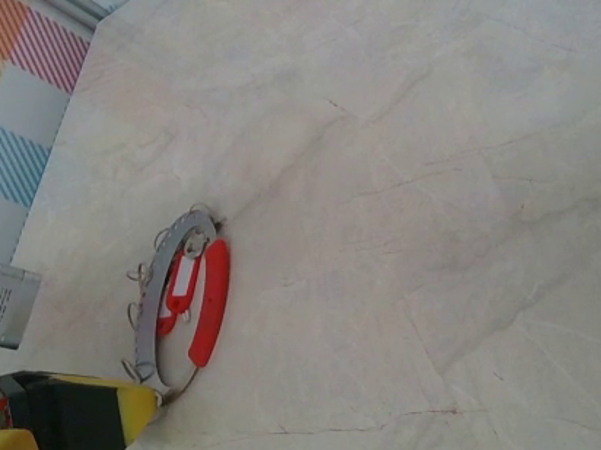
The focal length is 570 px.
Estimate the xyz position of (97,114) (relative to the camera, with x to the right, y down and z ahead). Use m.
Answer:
(-0.233, -0.127, 0.665)

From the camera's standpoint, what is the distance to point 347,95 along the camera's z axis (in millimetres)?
347

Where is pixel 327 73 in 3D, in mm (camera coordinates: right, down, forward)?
(18, -97, 371)

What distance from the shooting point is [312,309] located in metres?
0.303

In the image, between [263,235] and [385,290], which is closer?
[385,290]

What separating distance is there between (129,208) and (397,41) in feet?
0.950

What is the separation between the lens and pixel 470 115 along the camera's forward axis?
274 mm

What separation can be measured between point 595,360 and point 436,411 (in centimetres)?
6.6

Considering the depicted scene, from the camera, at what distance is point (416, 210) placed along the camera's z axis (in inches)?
10.87

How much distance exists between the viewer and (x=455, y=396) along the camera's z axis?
22.7 centimetres

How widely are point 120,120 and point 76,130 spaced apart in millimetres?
126

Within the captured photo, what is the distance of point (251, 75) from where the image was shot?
0.440 meters

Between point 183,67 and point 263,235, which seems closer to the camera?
point 263,235

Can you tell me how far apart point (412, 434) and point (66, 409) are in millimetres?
189

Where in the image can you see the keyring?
(188, 302)

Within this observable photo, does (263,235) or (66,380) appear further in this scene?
(263,235)

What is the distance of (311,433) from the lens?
0.273 metres

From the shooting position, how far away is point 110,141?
603 mm
